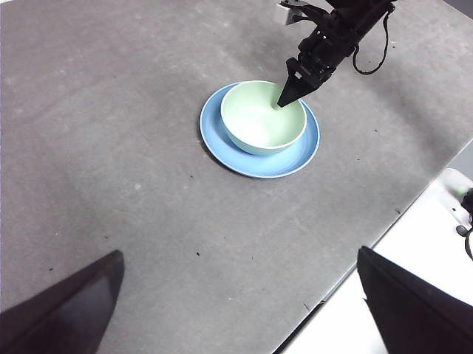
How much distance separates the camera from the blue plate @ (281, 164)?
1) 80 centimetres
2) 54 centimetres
2
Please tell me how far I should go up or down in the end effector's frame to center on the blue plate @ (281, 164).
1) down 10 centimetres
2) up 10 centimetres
1
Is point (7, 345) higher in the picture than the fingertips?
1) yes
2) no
2
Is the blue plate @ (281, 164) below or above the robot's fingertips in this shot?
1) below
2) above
2
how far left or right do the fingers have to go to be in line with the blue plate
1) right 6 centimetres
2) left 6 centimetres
1
